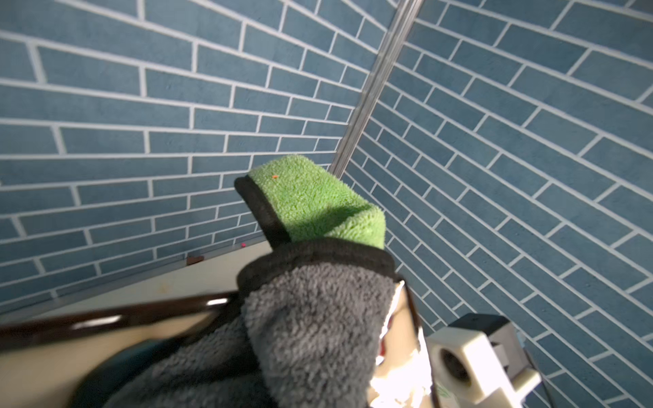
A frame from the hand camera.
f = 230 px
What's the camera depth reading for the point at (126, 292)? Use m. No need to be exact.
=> 0.44 m
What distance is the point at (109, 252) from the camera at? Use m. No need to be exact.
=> 0.41 m
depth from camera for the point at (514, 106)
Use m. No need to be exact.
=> 0.43 m
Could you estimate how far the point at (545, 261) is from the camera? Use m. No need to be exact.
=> 0.44 m
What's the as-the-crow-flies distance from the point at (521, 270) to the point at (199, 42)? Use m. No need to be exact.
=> 0.68 m
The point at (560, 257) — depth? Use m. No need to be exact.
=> 0.42 m
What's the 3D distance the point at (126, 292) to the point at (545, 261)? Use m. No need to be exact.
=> 0.81 m
